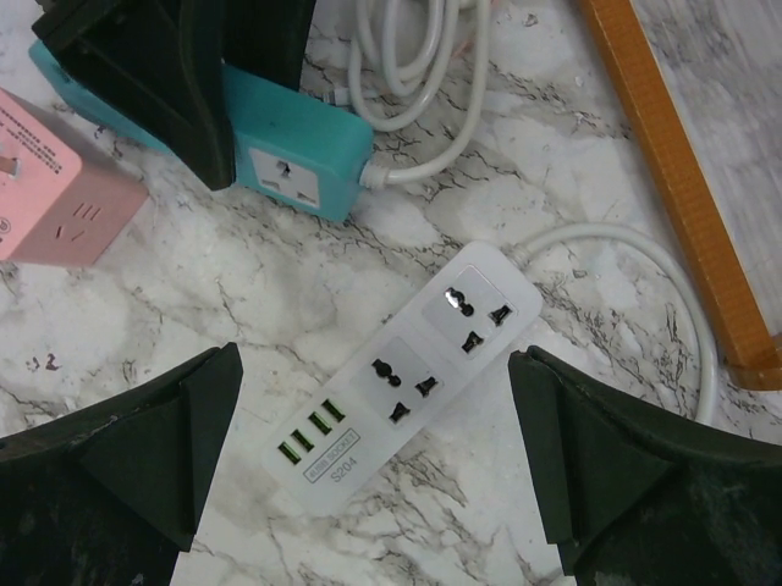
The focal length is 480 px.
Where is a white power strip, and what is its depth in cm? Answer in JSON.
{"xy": [477, 305], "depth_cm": 23.0}
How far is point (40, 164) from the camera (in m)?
0.209
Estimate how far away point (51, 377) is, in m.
0.274
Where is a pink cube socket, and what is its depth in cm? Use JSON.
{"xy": [66, 202], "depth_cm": 21.6}
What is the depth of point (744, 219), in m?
0.250
